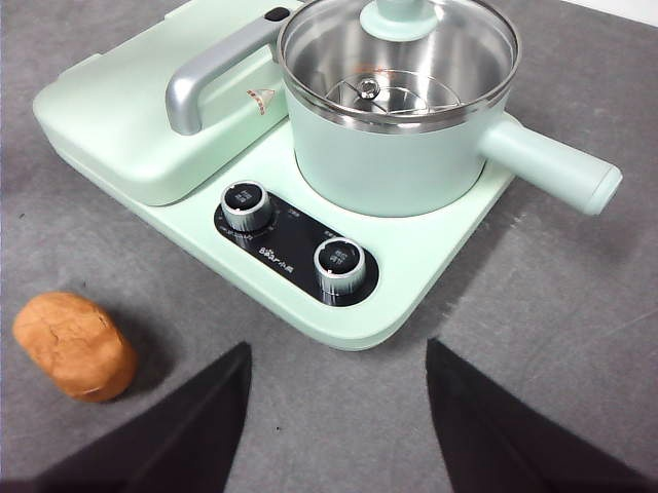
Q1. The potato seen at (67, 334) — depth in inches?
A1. About 12 inches.

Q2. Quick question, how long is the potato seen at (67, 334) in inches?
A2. About 4 inches.

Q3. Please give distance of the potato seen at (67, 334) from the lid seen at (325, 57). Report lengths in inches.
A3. About 10 inches.

